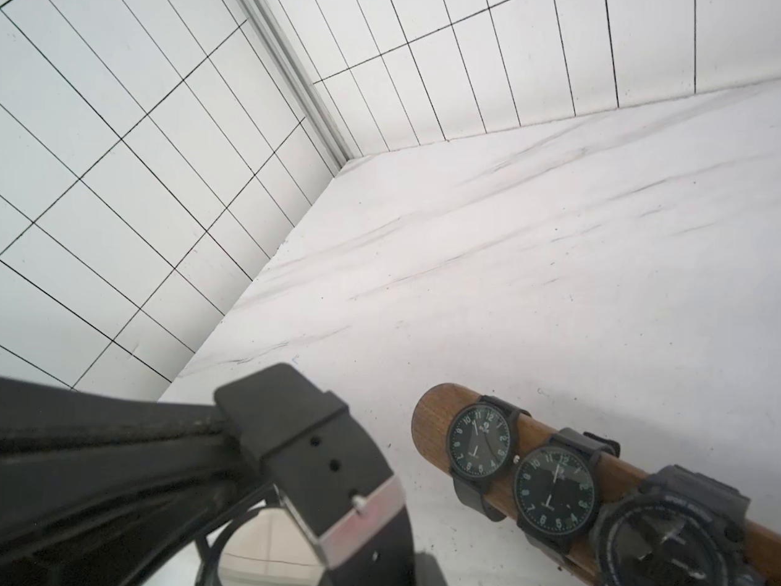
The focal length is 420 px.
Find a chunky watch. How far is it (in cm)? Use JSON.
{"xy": [481, 433], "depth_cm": 23.6}
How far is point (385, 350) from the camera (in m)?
0.46
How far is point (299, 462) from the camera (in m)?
0.08
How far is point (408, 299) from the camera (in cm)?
48.9
